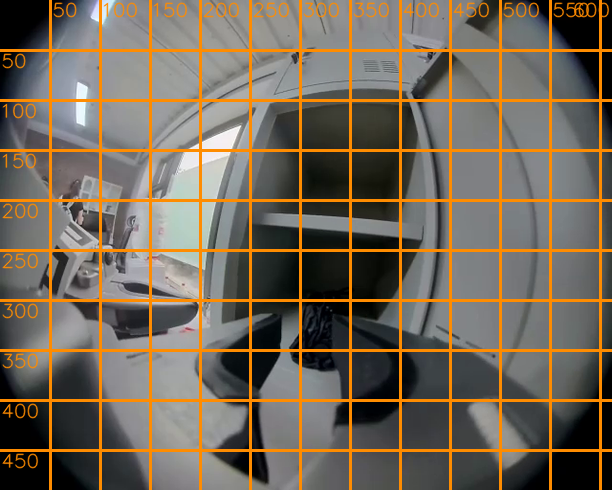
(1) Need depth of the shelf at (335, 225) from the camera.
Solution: The z-distance from the camera to the shelf at (335, 225) is 210 mm.
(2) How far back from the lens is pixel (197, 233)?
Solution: The range from the camera to pixel (197, 233) is 1359 mm.
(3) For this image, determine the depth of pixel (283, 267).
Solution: The distance between the camera and pixel (283, 267) comes out to 381 mm.
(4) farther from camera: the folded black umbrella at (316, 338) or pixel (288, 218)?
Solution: Out of the folded black umbrella at (316, 338) and pixel (288, 218), the one further from the camera is pixel (288, 218).
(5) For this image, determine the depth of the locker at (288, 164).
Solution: The distance between the camera and the locker at (288, 164) comes out to 305 mm.
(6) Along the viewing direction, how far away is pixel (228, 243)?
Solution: From the lens, pixel (228, 243) is about 193 mm away.
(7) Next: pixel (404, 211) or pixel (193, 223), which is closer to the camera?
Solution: In the comparison between pixel (404, 211) and pixel (193, 223), the closer to the camera is pixel (404, 211).
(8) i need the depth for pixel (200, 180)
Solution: The distance between the camera and pixel (200, 180) comes out to 1455 mm.
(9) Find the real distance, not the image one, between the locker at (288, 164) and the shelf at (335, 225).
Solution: As the crow flies, the locker at (288, 164) to the shelf at (335, 225) is 201 mm.
